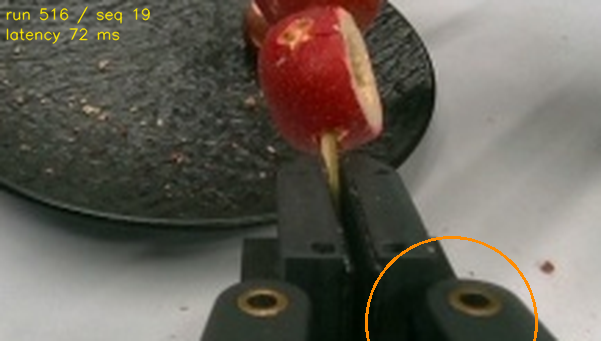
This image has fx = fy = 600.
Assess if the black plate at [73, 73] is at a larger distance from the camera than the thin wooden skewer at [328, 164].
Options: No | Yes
Yes
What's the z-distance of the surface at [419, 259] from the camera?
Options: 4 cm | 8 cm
8 cm
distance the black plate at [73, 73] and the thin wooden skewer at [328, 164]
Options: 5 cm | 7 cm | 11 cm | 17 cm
17 cm
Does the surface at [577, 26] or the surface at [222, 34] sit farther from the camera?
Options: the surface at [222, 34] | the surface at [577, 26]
the surface at [577, 26]
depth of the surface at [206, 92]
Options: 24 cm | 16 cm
24 cm
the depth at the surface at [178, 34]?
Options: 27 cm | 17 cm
27 cm
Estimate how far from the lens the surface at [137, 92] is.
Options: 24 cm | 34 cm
24 cm
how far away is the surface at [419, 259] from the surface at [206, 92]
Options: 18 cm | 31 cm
18 cm
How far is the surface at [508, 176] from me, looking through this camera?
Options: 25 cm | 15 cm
25 cm
